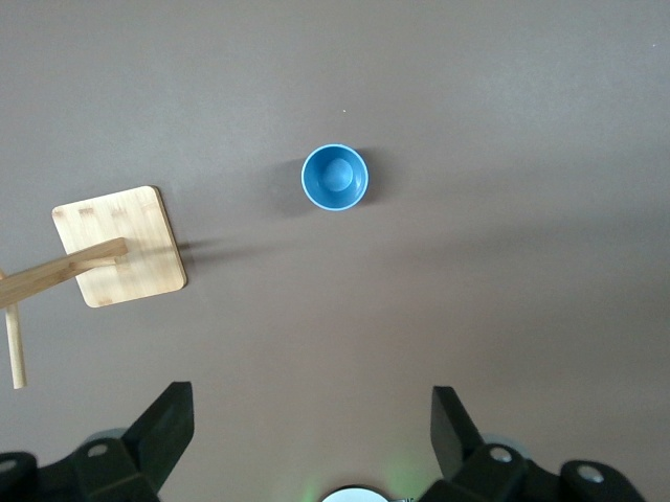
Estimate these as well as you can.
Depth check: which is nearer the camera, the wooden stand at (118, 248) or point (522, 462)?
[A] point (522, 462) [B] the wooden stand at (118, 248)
A

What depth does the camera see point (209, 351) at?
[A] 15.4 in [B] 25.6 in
B

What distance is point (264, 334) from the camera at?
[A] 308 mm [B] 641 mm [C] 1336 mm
B

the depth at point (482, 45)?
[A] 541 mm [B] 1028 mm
A

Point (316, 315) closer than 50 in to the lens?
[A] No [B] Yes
B

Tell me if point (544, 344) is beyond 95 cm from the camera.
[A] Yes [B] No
B

